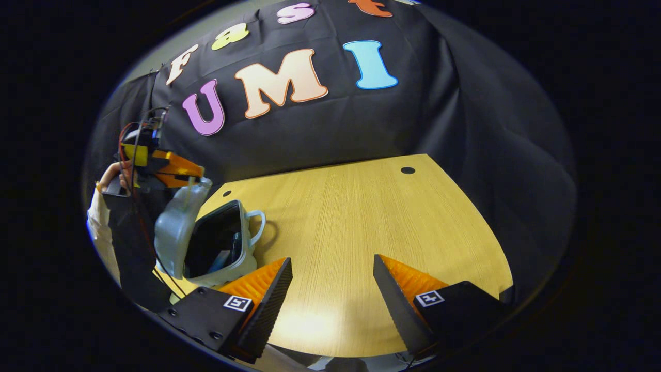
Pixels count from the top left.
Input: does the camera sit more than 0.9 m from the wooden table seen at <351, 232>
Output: no
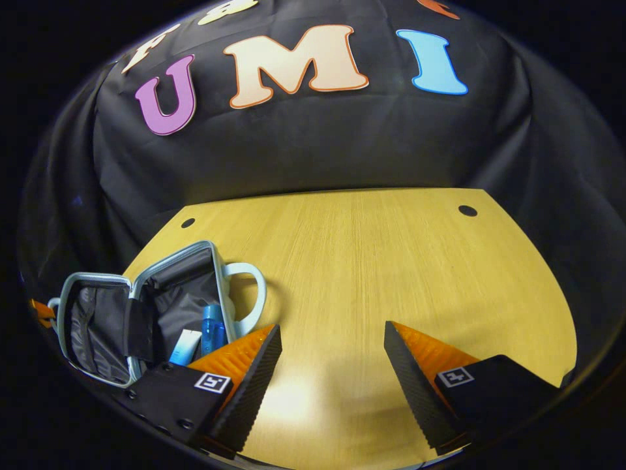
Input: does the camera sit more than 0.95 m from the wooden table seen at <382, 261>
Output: no
